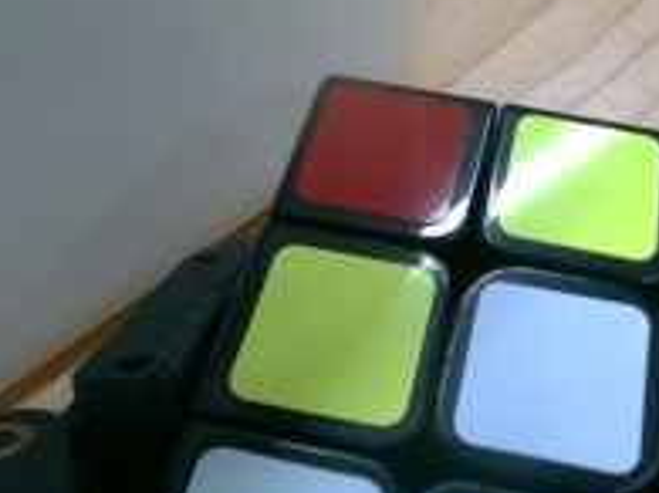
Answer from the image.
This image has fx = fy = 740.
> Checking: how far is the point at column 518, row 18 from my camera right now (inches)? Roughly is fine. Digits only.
6
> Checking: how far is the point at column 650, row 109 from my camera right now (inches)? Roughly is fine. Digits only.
5
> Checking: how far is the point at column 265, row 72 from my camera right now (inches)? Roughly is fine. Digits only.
4
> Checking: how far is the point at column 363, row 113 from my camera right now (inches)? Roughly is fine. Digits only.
3
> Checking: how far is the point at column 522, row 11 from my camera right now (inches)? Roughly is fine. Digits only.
6
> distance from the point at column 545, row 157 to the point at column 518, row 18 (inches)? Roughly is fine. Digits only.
4
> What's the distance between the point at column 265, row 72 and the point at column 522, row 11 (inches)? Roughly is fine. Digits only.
3
